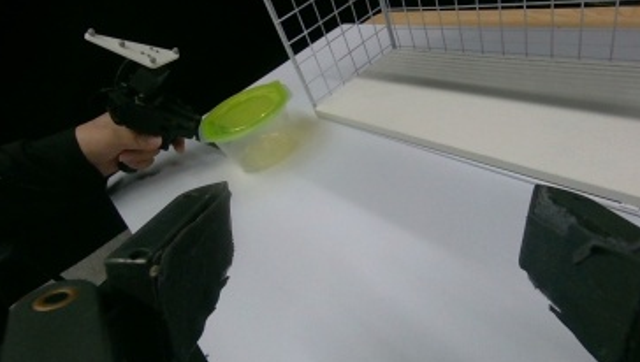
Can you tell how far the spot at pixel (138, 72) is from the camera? approximately 43.6 cm
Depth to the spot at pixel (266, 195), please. approximately 39.6 cm
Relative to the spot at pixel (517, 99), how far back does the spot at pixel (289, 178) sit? approximately 6.7 cm
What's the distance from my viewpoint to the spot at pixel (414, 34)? approximately 56.2 cm
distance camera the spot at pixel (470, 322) approximately 21.9 cm
